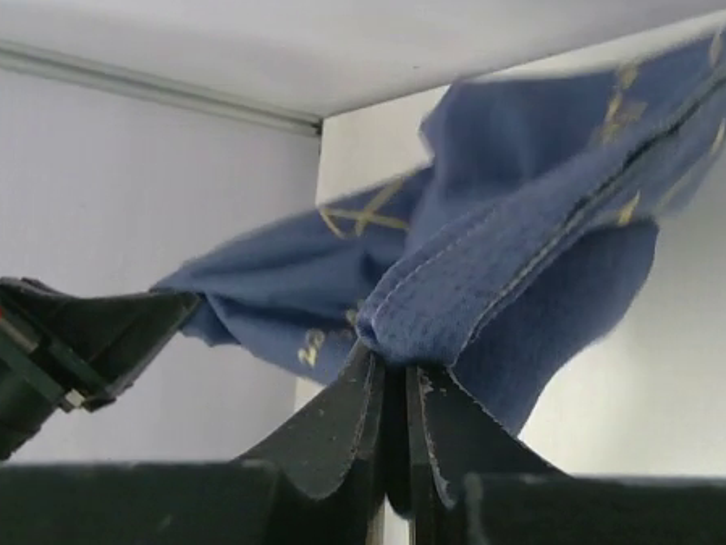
How far is the spot at pixel (x=568, y=67) from where the picture was taken? Give it in m. A rough figure will do.
Answer:
0.56 m
How far does the spot at pixel (x=392, y=44) sit from the spot at pixel (x=511, y=23)? Give it in m. A rough figure will do.
Answer:
0.14 m
Which is nearer in depth, the spot at pixel (x=511, y=23) or the spot at pixel (x=654, y=529)?
Answer:
The spot at pixel (x=654, y=529)
What's the 3D distance the spot at pixel (x=392, y=337) to the spot at pixel (x=568, y=67)? Give it in m. A rough figure will do.
Answer:
0.52 m
Quick one: depth of the spot at pixel (x=113, y=369)? Give it in m. A rough figure will do.
Answer:
0.42 m
Find the depth of the spot at pixel (x=392, y=44). Give it in m. A rough figure will do.
Answer:
0.62 m
depth of the spot at pixel (x=392, y=337)
Give it in m. A rough figure will do.
Answer:
0.12 m
